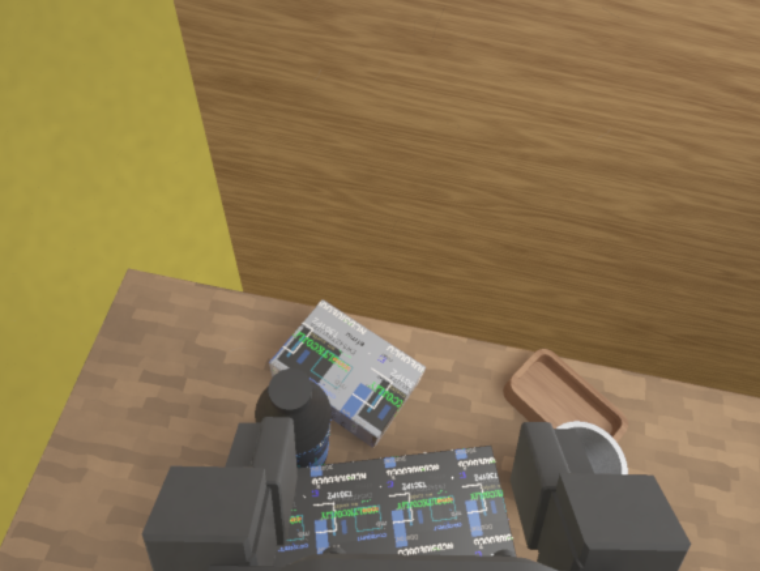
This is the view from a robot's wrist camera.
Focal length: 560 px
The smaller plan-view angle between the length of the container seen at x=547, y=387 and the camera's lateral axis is 45 deg.
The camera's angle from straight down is 30 deg.
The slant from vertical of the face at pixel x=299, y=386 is 90 deg.
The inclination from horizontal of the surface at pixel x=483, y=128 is 90 deg.
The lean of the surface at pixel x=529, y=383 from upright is 90 deg.
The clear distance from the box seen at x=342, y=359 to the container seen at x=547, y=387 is 9.0cm.
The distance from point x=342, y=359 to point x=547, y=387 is 22.3cm.
